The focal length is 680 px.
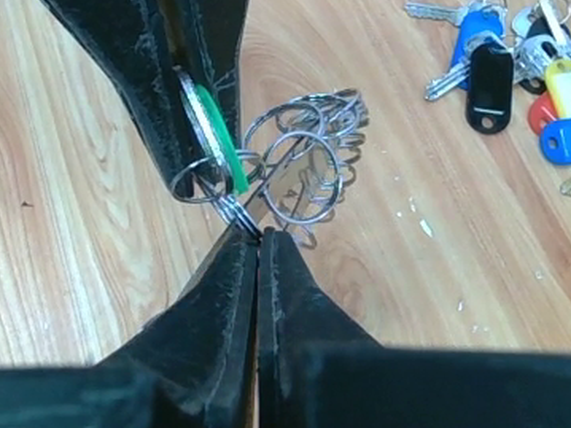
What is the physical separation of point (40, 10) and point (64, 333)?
6.58 inches

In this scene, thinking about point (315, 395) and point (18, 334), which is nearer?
point (315, 395)

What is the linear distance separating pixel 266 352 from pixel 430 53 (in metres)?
0.30

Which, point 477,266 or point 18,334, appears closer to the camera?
point 18,334

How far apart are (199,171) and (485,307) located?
207mm

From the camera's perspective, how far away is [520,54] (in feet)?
1.14

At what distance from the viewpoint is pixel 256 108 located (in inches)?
13.04

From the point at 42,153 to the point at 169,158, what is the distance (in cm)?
20.3

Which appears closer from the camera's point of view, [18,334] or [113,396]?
[113,396]

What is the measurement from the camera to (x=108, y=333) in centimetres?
28.8

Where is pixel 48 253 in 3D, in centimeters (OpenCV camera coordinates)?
(-10.4, 1.7, 29.7)

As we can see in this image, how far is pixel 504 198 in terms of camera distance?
12.83 inches

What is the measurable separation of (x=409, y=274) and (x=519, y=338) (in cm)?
5.3

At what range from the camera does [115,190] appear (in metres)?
0.31

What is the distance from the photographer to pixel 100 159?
0.32 meters

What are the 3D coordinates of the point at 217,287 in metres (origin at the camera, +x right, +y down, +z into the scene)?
(-0.011, 0.011, 0.107)

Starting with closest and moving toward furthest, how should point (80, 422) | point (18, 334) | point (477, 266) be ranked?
1. point (80, 422)
2. point (18, 334)
3. point (477, 266)

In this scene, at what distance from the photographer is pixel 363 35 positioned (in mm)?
352

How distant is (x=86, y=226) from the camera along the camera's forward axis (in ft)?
0.99

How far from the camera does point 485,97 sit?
1.107ft

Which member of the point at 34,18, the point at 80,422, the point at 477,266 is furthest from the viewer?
the point at 34,18

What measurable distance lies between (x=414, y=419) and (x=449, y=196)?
300mm

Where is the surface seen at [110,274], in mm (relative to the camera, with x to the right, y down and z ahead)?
(-76, 26, 297)
